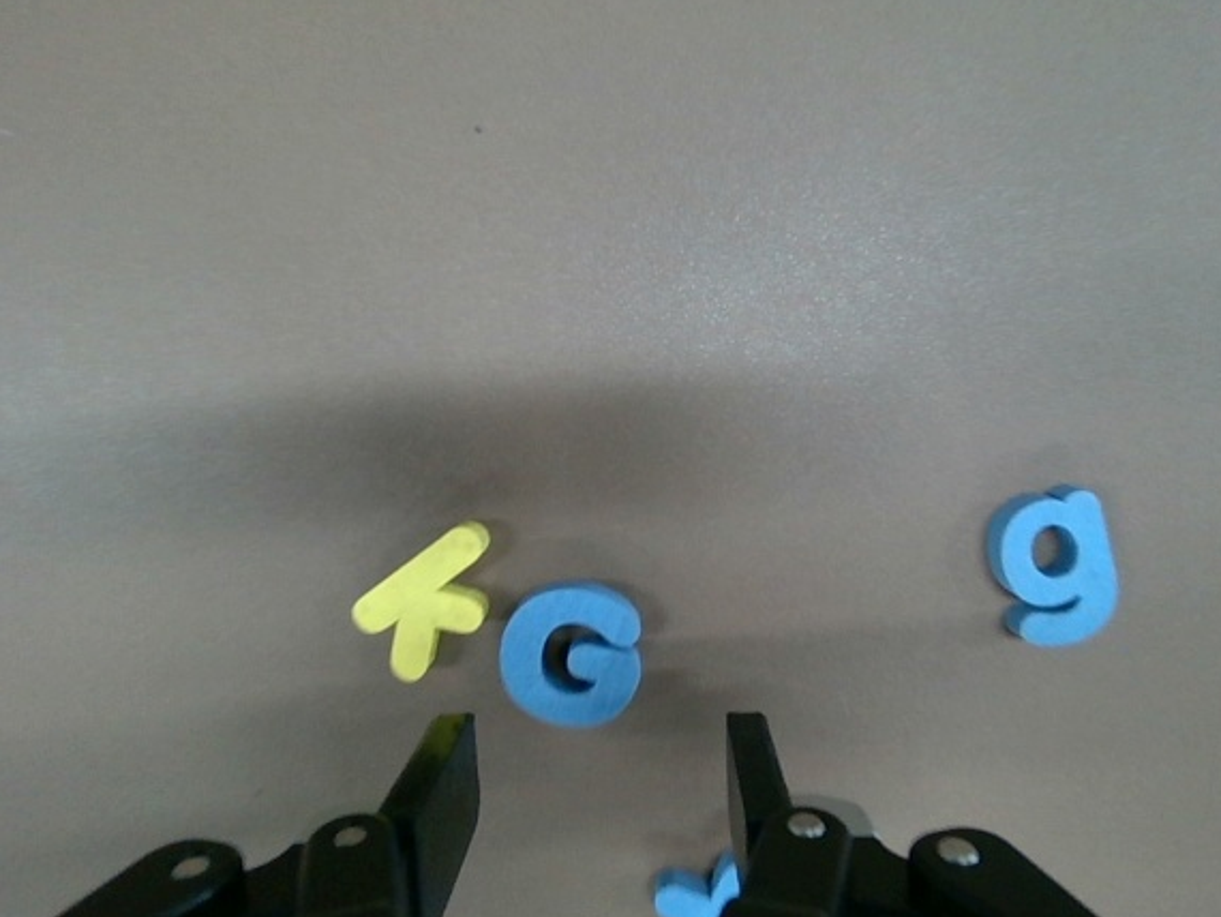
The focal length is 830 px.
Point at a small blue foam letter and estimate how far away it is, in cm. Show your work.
Location: (1069, 594)
Edges: (1036, 497), (1072, 642)
Apparent span = sqrt((1072 - 1036)**2 + (642 - 497)**2) = 149 px
Physical span ~ 3.3 cm
Distance = focal length * physical span / apparent span = 830 * 3.3 / 149 = 18.4 cm
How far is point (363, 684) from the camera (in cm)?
18.8
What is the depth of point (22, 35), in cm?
17.4
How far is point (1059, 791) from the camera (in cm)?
19.0
